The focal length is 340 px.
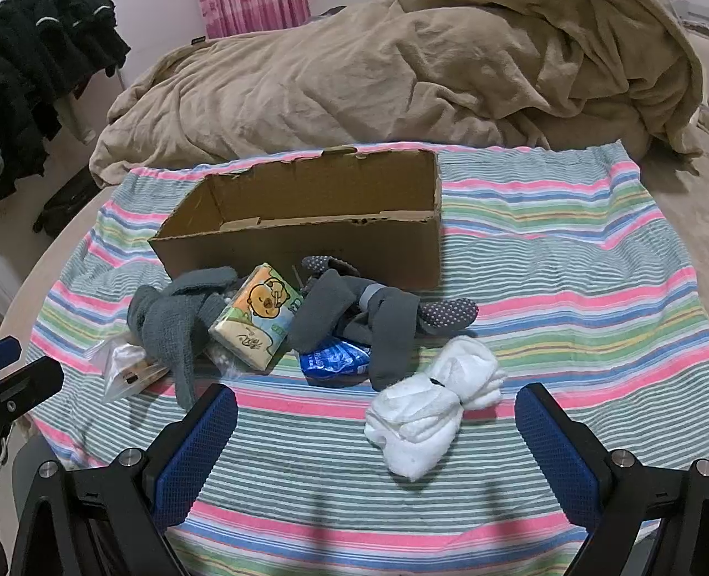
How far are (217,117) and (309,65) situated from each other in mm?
190

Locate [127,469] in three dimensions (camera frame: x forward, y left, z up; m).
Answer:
(0.061, 0.056, -0.044)

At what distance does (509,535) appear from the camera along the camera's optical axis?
149 millimetres

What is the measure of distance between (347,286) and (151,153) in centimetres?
63.0

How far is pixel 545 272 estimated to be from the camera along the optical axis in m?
0.26

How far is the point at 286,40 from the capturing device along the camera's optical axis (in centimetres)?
61.1

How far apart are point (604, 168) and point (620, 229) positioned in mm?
97

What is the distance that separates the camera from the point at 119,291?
0.34m

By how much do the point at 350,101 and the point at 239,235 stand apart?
0.945 feet

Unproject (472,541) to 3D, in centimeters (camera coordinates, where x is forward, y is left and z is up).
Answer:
(15.5, -6.8, -15.3)

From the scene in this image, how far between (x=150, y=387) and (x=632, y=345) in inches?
16.04

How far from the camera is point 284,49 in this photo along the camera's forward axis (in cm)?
58.8

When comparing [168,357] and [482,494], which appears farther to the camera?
[168,357]

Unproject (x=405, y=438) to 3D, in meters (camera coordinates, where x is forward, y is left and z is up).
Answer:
(0.175, -0.027, -0.083)

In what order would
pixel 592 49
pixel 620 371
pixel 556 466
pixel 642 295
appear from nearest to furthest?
pixel 556 466 < pixel 620 371 < pixel 642 295 < pixel 592 49

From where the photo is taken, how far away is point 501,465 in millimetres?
179

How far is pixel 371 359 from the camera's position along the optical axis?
21.4 cm

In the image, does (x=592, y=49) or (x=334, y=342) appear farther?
(x=592, y=49)

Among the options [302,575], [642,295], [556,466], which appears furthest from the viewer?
[642,295]

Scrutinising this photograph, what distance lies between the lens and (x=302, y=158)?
1.075 feet

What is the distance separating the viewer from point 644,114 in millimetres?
365

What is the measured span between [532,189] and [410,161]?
6.20 inches

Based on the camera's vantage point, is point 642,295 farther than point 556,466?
Yes
